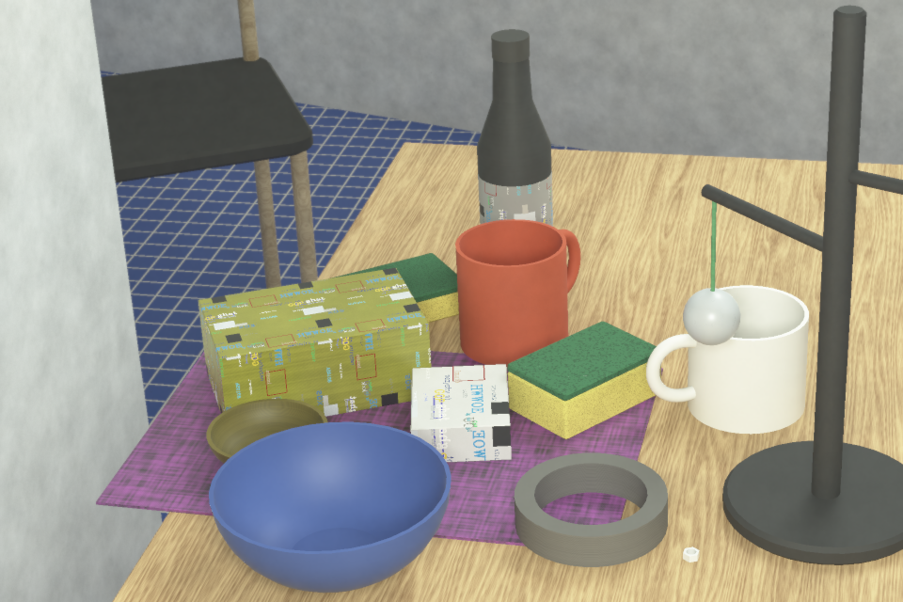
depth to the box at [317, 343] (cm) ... 141
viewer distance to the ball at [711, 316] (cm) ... 131
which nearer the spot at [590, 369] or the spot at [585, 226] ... spot at [590, 369]
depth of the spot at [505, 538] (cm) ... 129
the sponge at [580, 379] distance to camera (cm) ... 140
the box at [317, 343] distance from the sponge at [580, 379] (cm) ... 20
